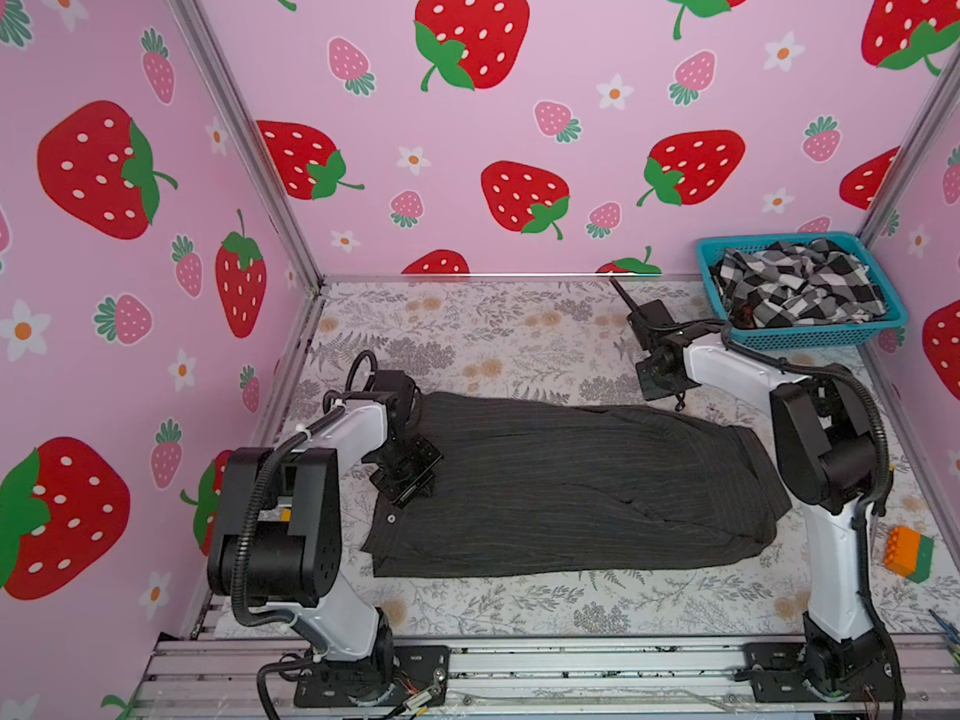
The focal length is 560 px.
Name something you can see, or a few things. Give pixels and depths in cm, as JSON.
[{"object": "aluminium base rail frame", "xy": [710, 696], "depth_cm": 74.4}, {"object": "teal plastic basket", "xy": [764, 287], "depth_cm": 107.7}, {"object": "black white checkered shirt", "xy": [764, 286], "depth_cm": 107.7}]
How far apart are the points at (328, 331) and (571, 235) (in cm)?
54.2
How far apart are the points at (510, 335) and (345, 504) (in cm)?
43.8
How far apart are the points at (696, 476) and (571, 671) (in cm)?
34.3
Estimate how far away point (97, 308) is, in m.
0.680
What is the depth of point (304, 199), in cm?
110.9
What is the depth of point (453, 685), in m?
0.752
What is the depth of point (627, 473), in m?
0.931
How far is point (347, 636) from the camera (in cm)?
59.7
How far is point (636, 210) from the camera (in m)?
1.144
